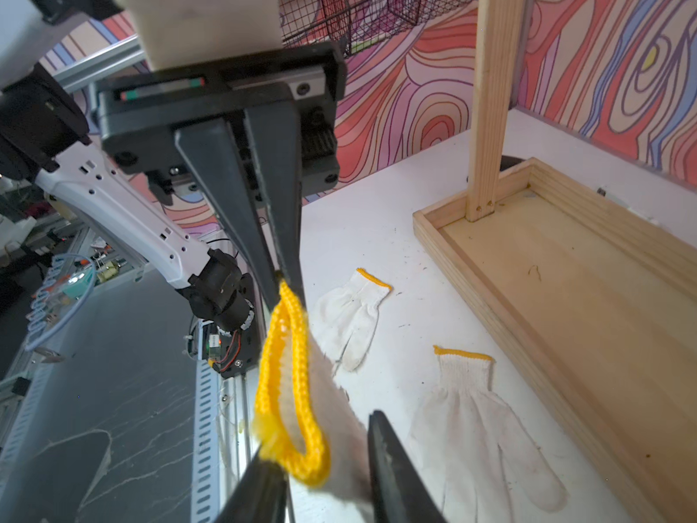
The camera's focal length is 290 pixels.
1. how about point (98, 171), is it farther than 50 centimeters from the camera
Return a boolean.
False
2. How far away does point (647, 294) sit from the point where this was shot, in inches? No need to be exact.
16 inches
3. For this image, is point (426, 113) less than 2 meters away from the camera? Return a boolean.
True
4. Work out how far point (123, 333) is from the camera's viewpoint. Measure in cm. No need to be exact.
58 centimeters
